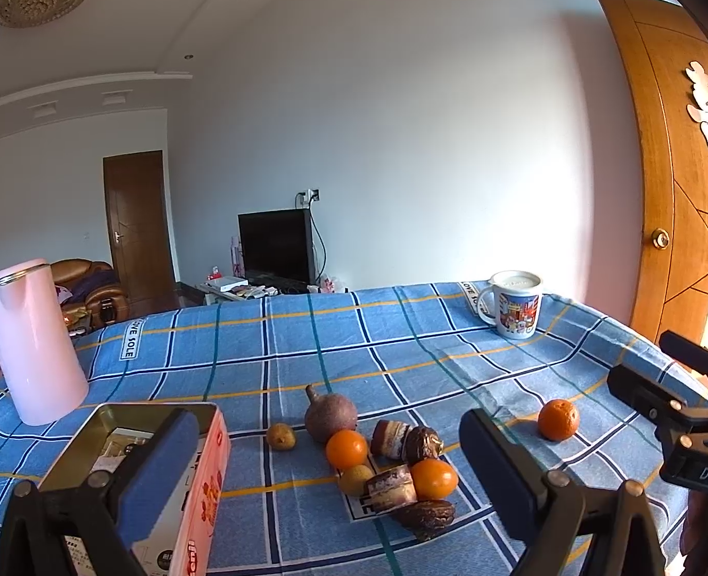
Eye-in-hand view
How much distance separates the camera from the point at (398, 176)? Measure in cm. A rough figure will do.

144 centimeters

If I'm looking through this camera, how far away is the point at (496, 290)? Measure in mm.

493 millimeters

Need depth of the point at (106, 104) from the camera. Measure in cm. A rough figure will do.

254 centimeters

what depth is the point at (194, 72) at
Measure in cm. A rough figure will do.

268 centimeters

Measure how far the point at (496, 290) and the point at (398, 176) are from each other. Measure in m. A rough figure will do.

1.08 meters

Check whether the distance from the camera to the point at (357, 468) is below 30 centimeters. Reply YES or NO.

YES

